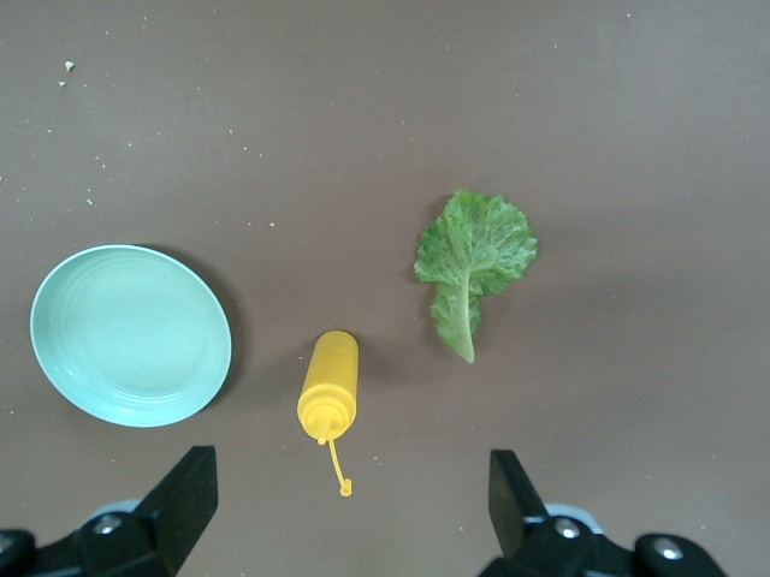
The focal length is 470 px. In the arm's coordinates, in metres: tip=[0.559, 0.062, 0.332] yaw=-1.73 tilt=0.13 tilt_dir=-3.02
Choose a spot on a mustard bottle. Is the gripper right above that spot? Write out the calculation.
Mustard bottle: pixel (327, 399)
Going straight down, the gripper lands at: (363, 273)
Gap right in the image ≈ -0.027 m
Gap up in the image ≈ -0.069 m
Image right, in the arm's axes = (cos(yaw), sin(yaw)) = (cos(-1.73), sin(-1.73)) = (-0.159, -0.987)
Image up, in the arm's axes = (-sin(yaw), cos(yaw)) = (0.987, -0.159)
Move = gap right * image right + gap up * image up = -0.027 * (-0.159, -0.987) + (-0.069) * (0.987, -0.159) = (-0.064, 0.038) m
New position = tip + move = (0.559, 0.062) + (-0.064, 0.038) = (0.495, 0.100) m
Distance to move = sqrt((-0.064)^2 + 0.038^2) = 0.074 m
Lined up (within 0.02 m)? 0.074 >= 0.02, so no
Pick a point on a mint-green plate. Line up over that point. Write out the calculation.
Mint-green plate: pixel (129, 329)
Going straight down, the gripper lands at: (363, 273)
Gap right in the image ≈ -0.247 m
Gap up in the image ≈ -0.056 m
Image right, in the arm's axes = (cos(yaw), sin(yaw)) = (cos(-1.73), sin(-1.73)) = (-0.159, -0.987)
Image up, in the arm's axes = (-sin(yaw), cos(yaw)) = (0.987, -0.159)
Move = gap right * image right + gap up * image up = -0.247 * (-0.159, -0.987) + (-0.056) * (0.987, -0.159) = (-0.016, 0.253) m
New position = tip + move = (0.559, 0.062) + (-0.016, 0.253) = (0.543, 0.315) m
Distance to move = sqrt((-0.016)^2 + 0.253^2) = 0.254 m
Lined up before moving (within 0.02 m)? 0.254 >= 0.02, so no
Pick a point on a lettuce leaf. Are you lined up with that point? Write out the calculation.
Lettuce leaf: pixel (479, 245)
Going straight down, the gripper lands at: (363, 273)
Gap right in the image ≈ 0.117 m
Gap up in the image ≈ 0.031 m
Image right, in the arm's axes = (cos(yaw), sin(yaw)) = (cos(-1.73), sin(-1.73)) = (-0.159, -0.987)
Image up, in the arm's axes = (-sin(yaw), cos(yaw)) = (0.987, -0.159)
Move = gap right * image right + gap up * image up = 0.117 * (-0.159, -0.987) + 0.031 * (0.987, -0.159) = (0.012, -0.120) m
New position = tip + move = (0.559, 0.062) + (0.012, -0.120) = (0.571, -0.058) m
Distance to move = sqrt(0.012^2 + (-0.120)^2) = 0.121 m
Lined up (within 0.02 m)? 0.121 >= 0.02, so no
